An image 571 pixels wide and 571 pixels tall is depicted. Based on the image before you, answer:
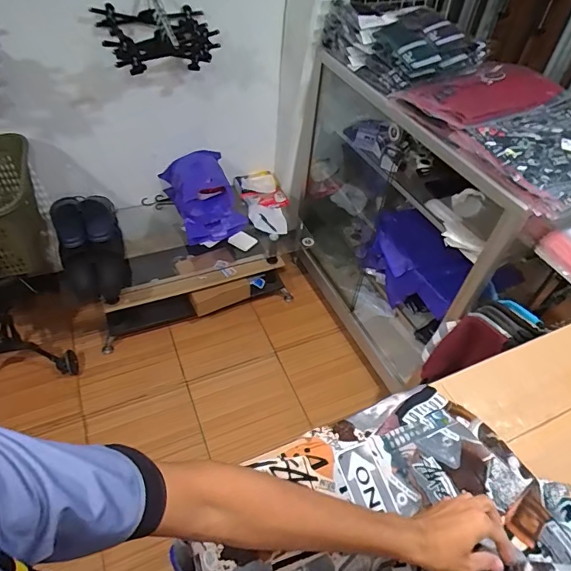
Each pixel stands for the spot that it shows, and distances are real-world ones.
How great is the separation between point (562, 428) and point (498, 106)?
834 mm

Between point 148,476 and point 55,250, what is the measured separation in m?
1.673

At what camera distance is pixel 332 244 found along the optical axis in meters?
2.008

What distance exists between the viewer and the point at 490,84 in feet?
3.834

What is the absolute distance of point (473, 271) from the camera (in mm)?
1125

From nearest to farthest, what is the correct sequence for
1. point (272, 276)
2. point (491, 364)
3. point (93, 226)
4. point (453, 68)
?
point (491, 364) < point (453, 68) < point (93, 226) < point (272, 276)

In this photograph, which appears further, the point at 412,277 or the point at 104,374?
the point at 104,374

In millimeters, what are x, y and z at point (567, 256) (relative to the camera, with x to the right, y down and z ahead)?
(685, -70, 1043)

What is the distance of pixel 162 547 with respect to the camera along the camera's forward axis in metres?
1.362

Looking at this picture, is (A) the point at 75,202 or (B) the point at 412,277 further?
(A) the point at 75,202

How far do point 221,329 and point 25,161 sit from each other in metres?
0.976

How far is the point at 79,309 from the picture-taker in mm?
1875

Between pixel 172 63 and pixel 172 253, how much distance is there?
75.5cm

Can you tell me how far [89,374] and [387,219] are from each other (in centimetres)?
131.6

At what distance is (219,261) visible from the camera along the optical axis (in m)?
1.829

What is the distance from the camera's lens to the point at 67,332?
1.843 meters

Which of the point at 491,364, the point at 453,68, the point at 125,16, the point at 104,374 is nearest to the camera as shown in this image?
the point at 491,364

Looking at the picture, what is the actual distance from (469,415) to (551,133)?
2.442 ft

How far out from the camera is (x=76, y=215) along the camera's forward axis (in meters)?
1.555

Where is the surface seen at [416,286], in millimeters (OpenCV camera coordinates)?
(433, 4, 1416)

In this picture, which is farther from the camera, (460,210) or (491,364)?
(460,210)

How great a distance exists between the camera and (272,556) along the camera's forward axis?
0.517m

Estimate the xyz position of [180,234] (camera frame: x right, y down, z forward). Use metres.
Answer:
(-0.463, -0.224, 1.894)
